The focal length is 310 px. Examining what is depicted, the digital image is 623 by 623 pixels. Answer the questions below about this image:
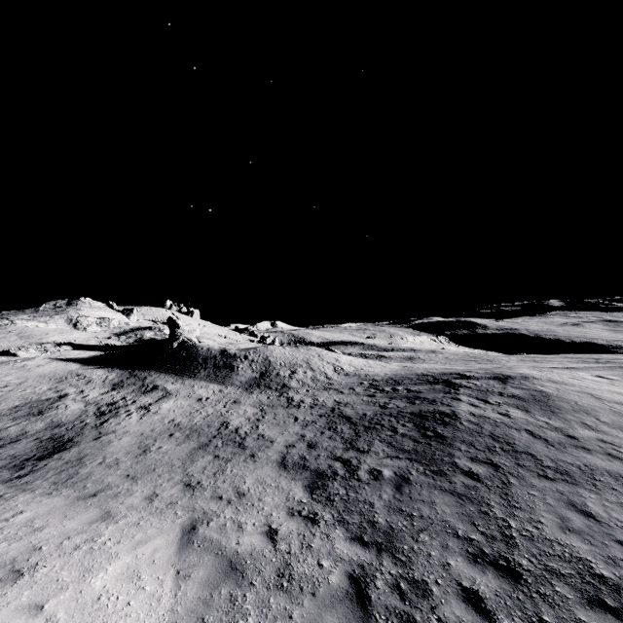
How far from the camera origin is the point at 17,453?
13.4 meters

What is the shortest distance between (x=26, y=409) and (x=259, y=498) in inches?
787

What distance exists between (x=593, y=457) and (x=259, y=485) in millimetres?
10457

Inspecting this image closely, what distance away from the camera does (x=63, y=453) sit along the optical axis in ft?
42.9

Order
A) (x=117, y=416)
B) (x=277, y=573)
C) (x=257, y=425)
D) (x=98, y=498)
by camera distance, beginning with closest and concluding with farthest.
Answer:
(x=277, y=573) → (x=98, y=498) → (x=257, y=425) → (x=117, y=416)

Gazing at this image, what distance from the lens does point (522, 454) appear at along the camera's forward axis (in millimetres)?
10039

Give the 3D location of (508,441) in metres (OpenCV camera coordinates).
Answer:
(6.91, 4.56, 10.92)

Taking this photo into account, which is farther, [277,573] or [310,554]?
[310,554]

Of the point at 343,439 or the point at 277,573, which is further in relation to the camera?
the point at 343,439

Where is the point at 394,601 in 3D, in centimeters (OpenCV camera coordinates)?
(144, 500, 538)

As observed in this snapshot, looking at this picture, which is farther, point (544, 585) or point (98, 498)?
point (98, 498)

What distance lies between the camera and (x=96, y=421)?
17.5m

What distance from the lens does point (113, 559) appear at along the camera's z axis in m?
6.29

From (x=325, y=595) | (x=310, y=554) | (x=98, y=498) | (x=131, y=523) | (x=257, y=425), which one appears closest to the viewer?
(x=325, y=595)

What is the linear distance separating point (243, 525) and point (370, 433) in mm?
6904

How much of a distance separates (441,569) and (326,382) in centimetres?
1969

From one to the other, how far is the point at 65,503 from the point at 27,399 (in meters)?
18.0

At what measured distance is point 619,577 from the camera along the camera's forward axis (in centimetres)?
556

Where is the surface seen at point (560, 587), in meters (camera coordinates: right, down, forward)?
(4.33, 4.81, 5.43)

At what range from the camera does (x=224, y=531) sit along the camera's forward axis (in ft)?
24.0

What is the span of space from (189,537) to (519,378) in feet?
65.9

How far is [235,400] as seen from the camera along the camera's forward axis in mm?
20734

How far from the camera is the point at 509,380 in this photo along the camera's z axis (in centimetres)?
1912
